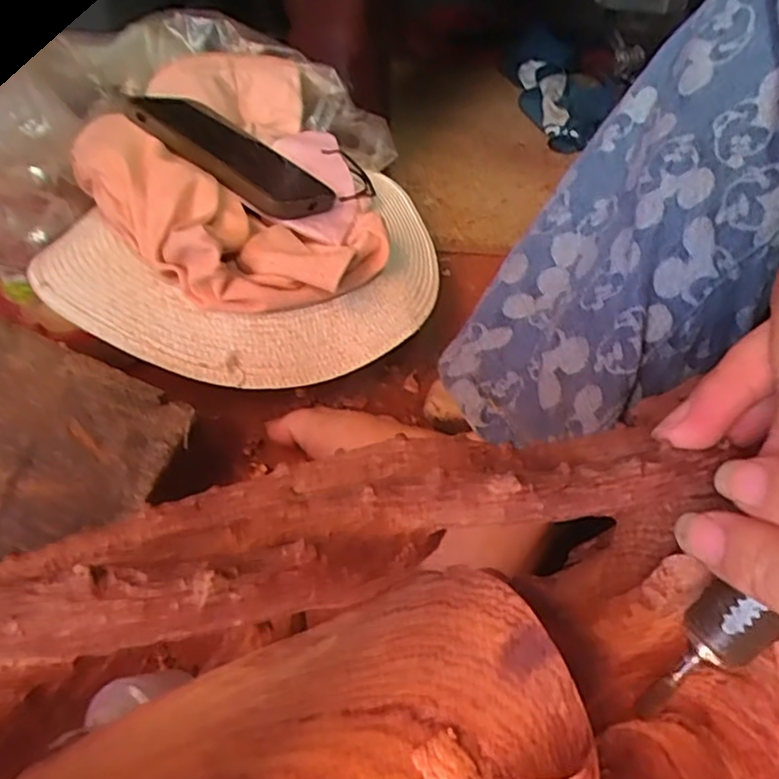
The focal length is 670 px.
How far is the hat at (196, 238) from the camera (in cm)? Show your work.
Opposite edges: (27, 271), (440, 271)
Real span ≈ 31.5 cm
Span in pixels = 440 - 27 = 413 px
Distance = focal length × real span / span in pixels = 670 × 31.5 / 413 = 51.1 cm
